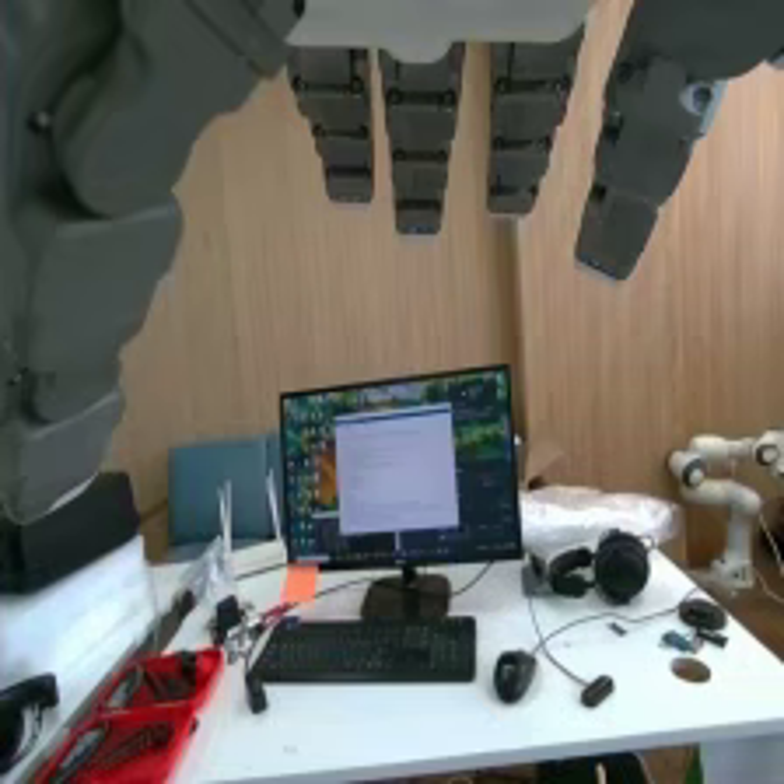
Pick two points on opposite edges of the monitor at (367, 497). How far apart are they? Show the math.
True span ≈ 54.0 cm
Endpoints: (284, 504), (515, 487)
Span in the image = √((515 − 284)² + (504 − 487)²) = 232 px
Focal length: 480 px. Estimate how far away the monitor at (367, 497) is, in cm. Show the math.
Distance from the camera = focal length × true span / span in the image = 480 × 54.0 / 232 = 111.7 cm
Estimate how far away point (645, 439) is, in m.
2.56
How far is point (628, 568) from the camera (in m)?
1.00
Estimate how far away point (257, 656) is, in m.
1.01
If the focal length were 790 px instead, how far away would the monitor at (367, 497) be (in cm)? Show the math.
Distance from the camera = focal length × true span / span in the image = 790 × 54.0 / 232 = 183.9 cm
